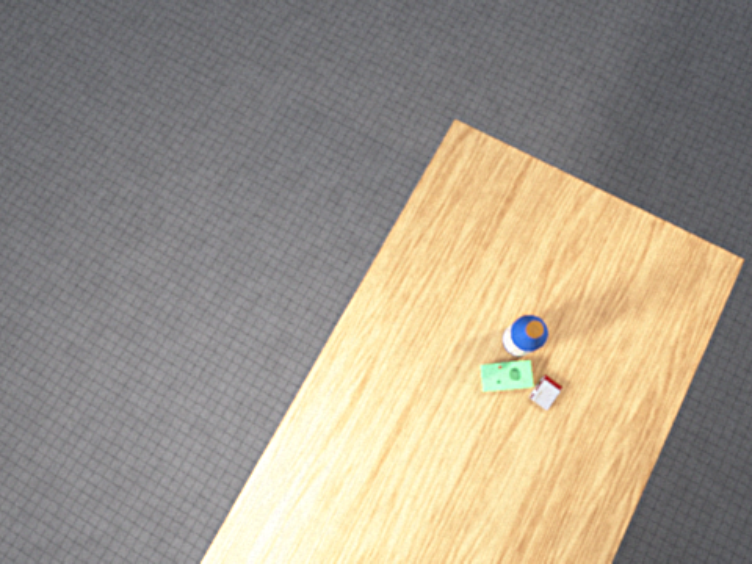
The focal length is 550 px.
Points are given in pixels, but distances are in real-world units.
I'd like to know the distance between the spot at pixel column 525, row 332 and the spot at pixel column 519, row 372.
0.175 metres
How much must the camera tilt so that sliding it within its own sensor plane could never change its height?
13°
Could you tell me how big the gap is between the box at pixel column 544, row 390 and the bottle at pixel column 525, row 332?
0.054 metres
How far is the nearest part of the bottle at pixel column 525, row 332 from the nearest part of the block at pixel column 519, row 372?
0.012 metres
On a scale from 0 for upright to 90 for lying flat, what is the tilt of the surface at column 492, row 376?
88°
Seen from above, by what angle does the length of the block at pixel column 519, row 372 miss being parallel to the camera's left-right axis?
4°
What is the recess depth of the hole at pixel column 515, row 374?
0.013 metres
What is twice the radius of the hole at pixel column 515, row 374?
0.027 metres
